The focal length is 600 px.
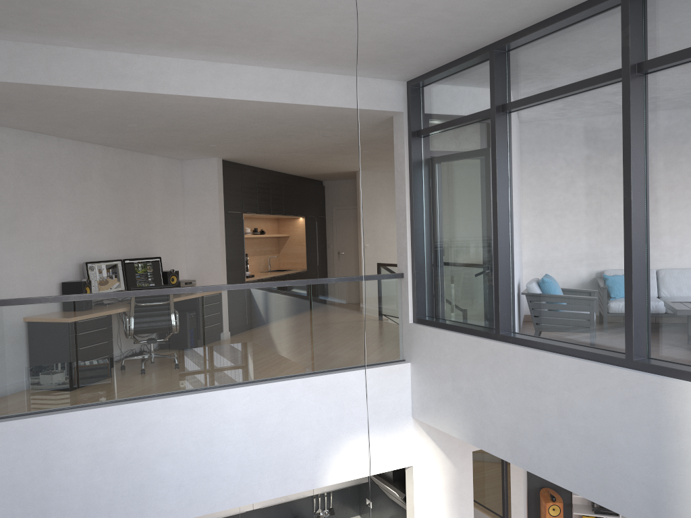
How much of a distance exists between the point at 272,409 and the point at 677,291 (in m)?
3.39

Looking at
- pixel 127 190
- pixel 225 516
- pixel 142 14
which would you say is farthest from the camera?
pixel 127 190

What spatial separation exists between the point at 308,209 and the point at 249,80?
23.1 ft

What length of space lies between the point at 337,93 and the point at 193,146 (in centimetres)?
284

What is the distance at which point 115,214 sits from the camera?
7.59 metres

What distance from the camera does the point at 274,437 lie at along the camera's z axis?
17.7ft

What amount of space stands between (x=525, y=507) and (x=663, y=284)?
17.9ft

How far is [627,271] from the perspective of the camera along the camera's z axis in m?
3.77

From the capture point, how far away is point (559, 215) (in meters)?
4.41

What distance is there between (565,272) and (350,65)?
2.57 m

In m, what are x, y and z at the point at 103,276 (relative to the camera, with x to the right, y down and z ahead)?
(-2.89, 0.21, 7.14)

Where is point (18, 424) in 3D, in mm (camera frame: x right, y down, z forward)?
(-2440, 1237, 4467)

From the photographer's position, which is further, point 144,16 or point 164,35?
point 164,35

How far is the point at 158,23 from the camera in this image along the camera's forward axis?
4.13 metres

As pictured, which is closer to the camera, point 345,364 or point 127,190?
point 345,364

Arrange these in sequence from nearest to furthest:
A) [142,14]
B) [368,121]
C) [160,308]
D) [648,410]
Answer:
1. [648,410]
2. [142,14]
3. [160,308]
4. [368,121]

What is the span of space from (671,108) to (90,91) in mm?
4155

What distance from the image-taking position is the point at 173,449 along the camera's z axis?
498 centimetres

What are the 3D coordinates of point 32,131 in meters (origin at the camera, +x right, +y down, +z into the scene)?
(-3.32, -1.35, 6.35)

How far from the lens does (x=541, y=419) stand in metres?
4.43

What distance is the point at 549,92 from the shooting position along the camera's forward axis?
436cm

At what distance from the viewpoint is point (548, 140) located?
447 centimetres

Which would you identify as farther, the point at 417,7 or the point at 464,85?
the point at 464,85
